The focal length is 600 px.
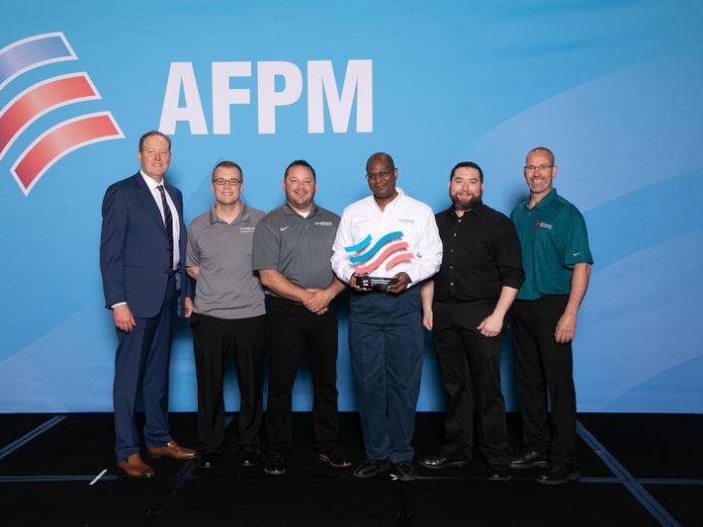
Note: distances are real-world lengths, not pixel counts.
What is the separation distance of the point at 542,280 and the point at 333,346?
3.99 feet

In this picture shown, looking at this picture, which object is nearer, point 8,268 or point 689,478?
point 689,478

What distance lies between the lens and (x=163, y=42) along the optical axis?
4257mm

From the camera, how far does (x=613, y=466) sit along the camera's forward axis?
346 centimetres

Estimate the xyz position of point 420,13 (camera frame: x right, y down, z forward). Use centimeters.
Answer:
(49, -177, 424)

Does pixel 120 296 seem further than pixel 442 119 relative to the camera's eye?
No

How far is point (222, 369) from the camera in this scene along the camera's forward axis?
3450mm

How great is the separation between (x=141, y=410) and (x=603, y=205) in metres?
3.69

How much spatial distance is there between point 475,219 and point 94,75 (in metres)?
2.96

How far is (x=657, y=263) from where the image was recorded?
171 inches

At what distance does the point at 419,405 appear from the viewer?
4.43 m

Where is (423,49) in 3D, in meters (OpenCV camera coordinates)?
(0.51, -1.52, 4.26)

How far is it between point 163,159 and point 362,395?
1755mm

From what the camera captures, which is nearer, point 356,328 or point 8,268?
point 356,328

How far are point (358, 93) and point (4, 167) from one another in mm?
2652

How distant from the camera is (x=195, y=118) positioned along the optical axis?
14.0 ft

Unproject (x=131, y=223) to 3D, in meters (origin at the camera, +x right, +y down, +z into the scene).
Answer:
(-1.24, -0.22, 3.32)

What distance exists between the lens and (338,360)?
4386mm

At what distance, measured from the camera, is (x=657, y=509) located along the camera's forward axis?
2.93 m

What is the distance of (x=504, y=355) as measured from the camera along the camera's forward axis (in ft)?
14.3

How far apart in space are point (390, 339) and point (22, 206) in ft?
9.74
